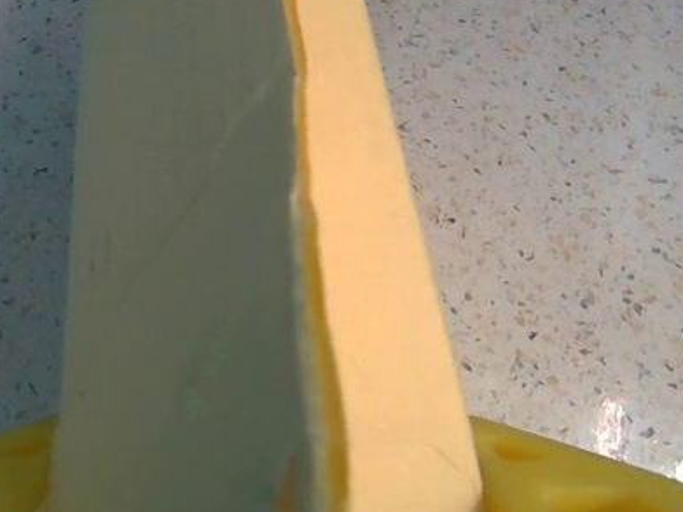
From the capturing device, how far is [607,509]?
76 millimetres

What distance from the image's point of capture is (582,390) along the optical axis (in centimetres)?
19.3

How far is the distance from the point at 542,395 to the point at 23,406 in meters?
0.134

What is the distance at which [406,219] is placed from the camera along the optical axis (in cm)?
9.0

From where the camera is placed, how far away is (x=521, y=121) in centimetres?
23.8

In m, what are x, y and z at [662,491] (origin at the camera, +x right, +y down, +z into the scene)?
(0.032, 0.024, 0.075)

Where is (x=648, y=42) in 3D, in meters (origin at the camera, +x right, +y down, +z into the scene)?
(0.116, -0.082, 0.268)

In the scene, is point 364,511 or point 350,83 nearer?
point 364,511

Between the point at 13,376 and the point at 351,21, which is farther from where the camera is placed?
the point at 13,376

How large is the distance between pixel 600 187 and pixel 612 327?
4.9cm

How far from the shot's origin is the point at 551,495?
0.242 feet

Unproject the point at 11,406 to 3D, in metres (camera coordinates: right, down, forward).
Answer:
(-0.082, 0.038, 0.164)

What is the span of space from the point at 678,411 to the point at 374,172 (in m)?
0.142

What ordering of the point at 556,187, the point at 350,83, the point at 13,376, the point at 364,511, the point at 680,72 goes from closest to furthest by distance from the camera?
the point at 364,511 → the point at 350,83 → the point at 13,376 → the point at 556,187 → the point at 680,72

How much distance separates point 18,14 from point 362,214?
199 millimetres

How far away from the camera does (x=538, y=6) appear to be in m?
0.269

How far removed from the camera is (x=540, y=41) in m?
0.260

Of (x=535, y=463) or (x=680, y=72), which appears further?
(x=680, y=72)

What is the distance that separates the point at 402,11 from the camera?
0.257 meters

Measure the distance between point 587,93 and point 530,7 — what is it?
4.5 centimetres

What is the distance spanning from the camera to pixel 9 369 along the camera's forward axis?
6.62 inches

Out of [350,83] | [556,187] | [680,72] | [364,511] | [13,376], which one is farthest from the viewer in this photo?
[680,72]

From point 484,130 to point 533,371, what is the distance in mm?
83
